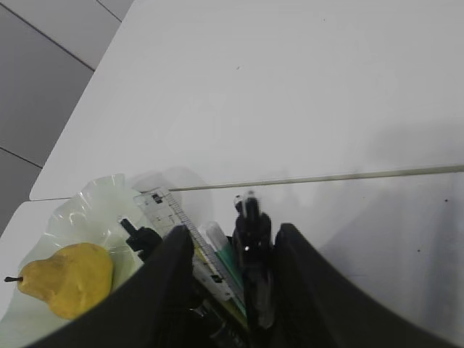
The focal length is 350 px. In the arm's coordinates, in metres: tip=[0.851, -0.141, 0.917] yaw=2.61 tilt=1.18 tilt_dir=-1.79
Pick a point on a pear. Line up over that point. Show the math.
Pear: at (71, 280)
Going straight down, the gripper lands at: (370, 315)
Gap right in the picture ≈ -0.263 m
Gap up in the picture ≈ 0.066 m
Picture right, in the arm's axes = (cos(yaw), sin(yaw)) = (cos(2.61), sin(2.61)) = (-0.862, 0.507)
Picture up, in the arm's axes = (-sin(yaw), cos(yaw)) = (-0.507, -0.862)
Move = gap right × picture right + gap up × picture up = -0.263 × (-0.862, 0.507) + 0.066 × (-0.507, -0.862) = (0.193, -0.190) m
New position = tip + move = (0.851, -0.141) + (0.193, -0.190) = (1.044, -0.331) m
Length of the move = √(0.193² + (-0.190)²) = 0.271 m
Lined up already (within 0.02 m)? 0.271 ≥ 0.02, so no
